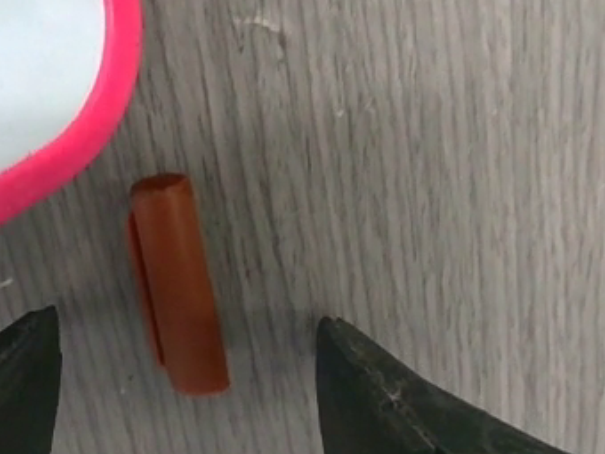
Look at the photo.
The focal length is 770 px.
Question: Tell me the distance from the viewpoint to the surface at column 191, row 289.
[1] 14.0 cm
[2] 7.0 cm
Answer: [1] 14.0 cm

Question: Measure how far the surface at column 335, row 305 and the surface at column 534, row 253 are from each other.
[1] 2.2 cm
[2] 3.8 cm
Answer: [2] 3.8 cm

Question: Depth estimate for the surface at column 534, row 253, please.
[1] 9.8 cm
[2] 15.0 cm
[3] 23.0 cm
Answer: [2] 15.0 cm

